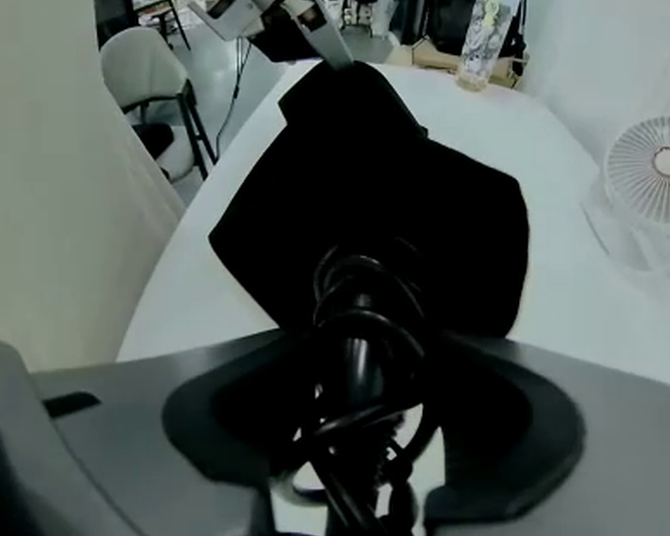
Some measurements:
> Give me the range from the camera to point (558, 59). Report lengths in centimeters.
The estimated depth of point (558, 59) from the camera is 33.6 centimeters.
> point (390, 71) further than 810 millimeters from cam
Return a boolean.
False
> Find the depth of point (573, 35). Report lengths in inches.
From the lens, point (573, 35) is about 10.6 inches away.
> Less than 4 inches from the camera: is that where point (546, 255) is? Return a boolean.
False
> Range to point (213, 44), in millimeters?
The range from the camera to point (213, 44) is 2627 millimeters.
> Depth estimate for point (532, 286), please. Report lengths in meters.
Measured from the camera, point (532, 286) is 0.211 meters away.
